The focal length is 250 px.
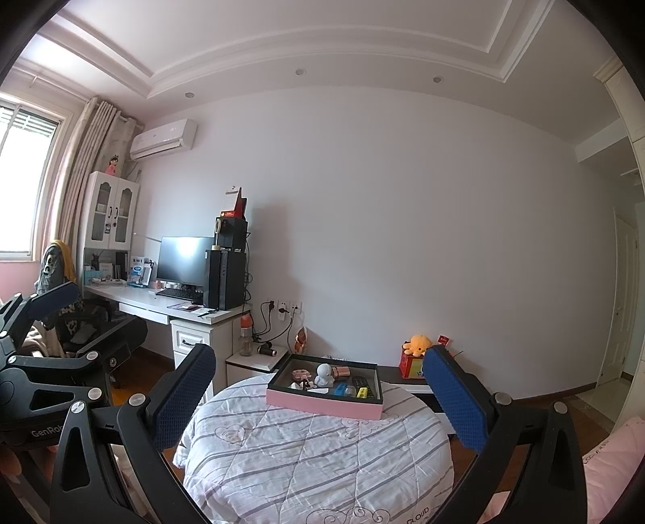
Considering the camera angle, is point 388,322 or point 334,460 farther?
point 388,322

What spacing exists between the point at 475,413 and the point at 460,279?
170.8 cm

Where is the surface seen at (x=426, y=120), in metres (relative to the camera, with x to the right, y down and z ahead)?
(0.856, -1.220, 1.528)

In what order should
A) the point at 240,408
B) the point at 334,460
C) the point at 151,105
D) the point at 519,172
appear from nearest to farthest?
the point at 334,460
the point at 240,408
the point at 519,172
the point at 151,105

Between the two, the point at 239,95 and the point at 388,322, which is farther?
the point at 239,95

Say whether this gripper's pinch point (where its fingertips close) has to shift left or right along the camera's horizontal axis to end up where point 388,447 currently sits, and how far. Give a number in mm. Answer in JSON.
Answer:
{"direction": "right", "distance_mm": 140}

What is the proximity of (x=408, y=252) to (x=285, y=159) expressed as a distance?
43.77 inches

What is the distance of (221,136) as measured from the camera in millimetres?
1797

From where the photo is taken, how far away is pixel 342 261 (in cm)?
163.1

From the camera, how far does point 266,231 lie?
1.71m

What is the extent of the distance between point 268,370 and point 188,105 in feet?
8.31

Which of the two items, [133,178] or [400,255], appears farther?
[133,178]

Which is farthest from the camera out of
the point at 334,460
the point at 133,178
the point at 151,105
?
the point at 133,178

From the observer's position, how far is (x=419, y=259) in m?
1.55

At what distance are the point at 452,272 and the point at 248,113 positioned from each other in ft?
6.75

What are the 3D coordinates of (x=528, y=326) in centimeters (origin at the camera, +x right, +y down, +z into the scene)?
(166.6, 39.7, 140.1)

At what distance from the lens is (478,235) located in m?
1.49

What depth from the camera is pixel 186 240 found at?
1.65 meters

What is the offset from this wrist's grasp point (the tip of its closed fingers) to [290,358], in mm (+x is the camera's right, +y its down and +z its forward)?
(-84, 223, 622)

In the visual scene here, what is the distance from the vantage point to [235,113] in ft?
5.85

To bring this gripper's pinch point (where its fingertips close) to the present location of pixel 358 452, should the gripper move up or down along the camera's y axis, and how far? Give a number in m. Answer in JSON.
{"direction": "down", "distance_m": 0.298}

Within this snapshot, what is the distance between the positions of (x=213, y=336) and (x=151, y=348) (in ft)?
4.30

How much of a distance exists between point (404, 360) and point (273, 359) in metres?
0.82

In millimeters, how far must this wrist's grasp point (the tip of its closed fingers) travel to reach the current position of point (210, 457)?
386

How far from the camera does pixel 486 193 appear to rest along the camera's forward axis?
4.815 feet

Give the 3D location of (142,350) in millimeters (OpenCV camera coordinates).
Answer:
(-1782, 758, 2006)

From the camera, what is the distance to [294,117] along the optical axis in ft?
5.55
